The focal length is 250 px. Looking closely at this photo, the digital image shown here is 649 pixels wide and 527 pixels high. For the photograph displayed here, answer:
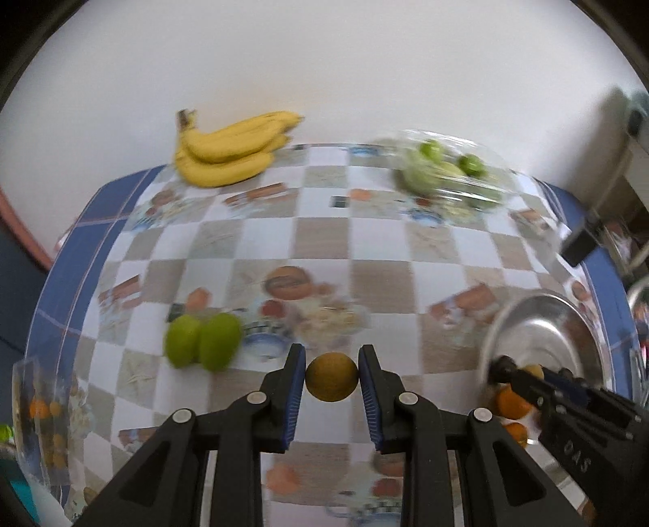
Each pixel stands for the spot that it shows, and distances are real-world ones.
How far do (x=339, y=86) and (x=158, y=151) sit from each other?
1.266 feet

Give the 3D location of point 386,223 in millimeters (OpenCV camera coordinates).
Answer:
(71, -76, 295)

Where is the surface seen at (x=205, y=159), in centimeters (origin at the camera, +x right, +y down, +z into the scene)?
(-19.3, -19.5, 31.7)

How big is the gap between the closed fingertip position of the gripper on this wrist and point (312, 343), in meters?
0.10

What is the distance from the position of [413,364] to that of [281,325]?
0.13 metres

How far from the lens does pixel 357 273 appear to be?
0.861ft

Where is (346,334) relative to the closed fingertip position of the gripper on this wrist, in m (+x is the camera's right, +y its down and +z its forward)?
(0.017, 0.011, 0.101)

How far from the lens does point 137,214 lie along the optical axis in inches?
12.93

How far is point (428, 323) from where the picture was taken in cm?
23.4

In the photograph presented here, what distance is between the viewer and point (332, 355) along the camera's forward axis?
0.384 feet

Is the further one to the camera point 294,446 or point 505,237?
point 505,237

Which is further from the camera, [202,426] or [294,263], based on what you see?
[294,263]

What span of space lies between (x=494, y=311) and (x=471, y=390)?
0.10m

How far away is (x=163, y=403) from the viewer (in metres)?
0.19

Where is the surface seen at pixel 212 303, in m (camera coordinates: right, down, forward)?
(-0.126, 0.019, 0.249)

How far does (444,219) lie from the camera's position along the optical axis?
30.2 cm

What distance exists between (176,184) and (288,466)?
1.494 ft

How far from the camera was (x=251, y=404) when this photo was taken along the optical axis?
7.0 centimetres

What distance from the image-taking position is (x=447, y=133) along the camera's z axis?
35.7cm

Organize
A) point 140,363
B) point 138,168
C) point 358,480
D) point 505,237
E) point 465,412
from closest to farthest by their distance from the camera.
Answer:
point 358,480, point 465,412, point 140,363, point 505,237, point 138,168

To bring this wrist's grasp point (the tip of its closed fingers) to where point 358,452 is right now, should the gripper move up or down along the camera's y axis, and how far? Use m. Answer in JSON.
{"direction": "down", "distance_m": 0.108}

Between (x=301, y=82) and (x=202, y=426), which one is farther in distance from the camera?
(x=301, y=82)

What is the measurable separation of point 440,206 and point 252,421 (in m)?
0.34

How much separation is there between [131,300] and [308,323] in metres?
0.24

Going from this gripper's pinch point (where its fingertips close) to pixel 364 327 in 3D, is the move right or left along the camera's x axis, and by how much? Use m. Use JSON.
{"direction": "right", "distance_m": 0.034}

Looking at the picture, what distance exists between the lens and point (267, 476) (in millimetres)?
165

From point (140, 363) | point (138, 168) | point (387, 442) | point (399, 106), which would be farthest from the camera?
point (138, 168)
